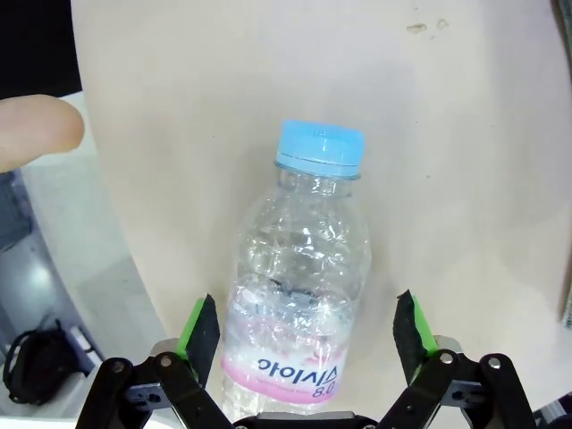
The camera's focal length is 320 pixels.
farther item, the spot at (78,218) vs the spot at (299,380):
The spot at (78,218).
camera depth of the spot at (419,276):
6.3 inches.
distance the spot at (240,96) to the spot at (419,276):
4.9 inches.
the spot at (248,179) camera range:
5.8 inches.
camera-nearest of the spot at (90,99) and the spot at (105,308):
The spot at (90,99).
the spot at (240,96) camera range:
5.4 inches.
